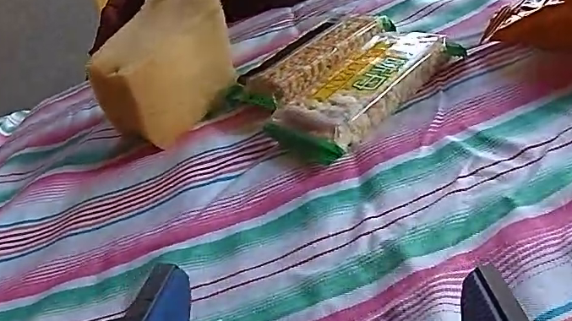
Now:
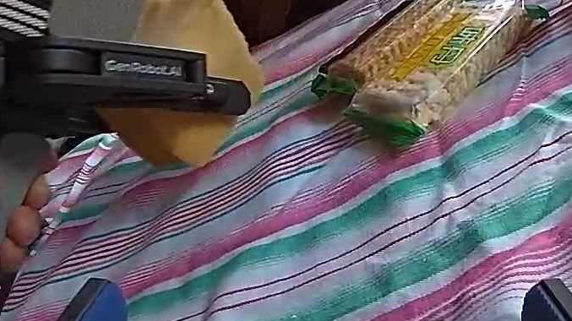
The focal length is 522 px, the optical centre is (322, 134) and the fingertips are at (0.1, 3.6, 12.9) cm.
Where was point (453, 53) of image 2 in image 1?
[375, 81]
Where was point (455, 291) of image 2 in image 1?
[382, 303]
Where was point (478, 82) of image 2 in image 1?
[396, 110]
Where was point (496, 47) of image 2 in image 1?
[415, 79]
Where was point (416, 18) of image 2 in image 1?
[336, 41]
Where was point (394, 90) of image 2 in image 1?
[316, 110]
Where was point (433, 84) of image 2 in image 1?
[355, 108]
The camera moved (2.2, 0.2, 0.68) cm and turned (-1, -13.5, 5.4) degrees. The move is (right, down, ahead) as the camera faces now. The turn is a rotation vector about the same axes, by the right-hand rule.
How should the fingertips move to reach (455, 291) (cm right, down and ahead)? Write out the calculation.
In image 1: (382, 303)
Lens distortion: small
Corrected for the turn = (382, 303) rotated by (1, 13.5, -5.4) degrees = (528, 290)
Shift in x = 528 - 455 = 73 px
Pixels from centre = 528 - 322 = 206 px
Depth = (focal length * move right - pixels from centre * move ahead) / shift = (522 * 2.2 - 206 * 0.68) / 73 = (1148.4 - 140.08) / 73 = 1008.32 / 73 = 13.8 cm
Right of the camera: about 3.7 cm
Down from the camera: about 4.4 cm
Offset = (right, down, depth) - fingertips = (3.7, 4.4, 13.8) - (0.1, 3.6, 12.9) = (3.6, 0.8, 0.9) cm
Would the fingertips close on that exact spot? maybe
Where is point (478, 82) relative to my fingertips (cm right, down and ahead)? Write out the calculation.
In image 1: (396, 110)
Lens distortion: too large to triangulate
Depth: about 23.8 cm
Right of the camera: about 7.4 cm
Down from the camera: about -2.5 cm
Offset = (right, down, depth) - fingertips = (7.4, -2.5, 23.8) - (0.1, 3.6, 12.9) = (7.3, -6.1, 10.9) cm
Would the fingertips close on that exact spot? no
